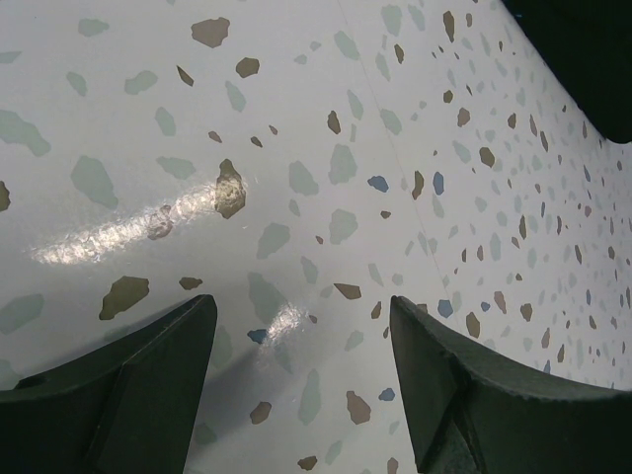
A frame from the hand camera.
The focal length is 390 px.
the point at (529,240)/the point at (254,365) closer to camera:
the point at (254,365)
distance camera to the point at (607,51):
38.1 cm
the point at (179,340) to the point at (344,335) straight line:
10.0 cm
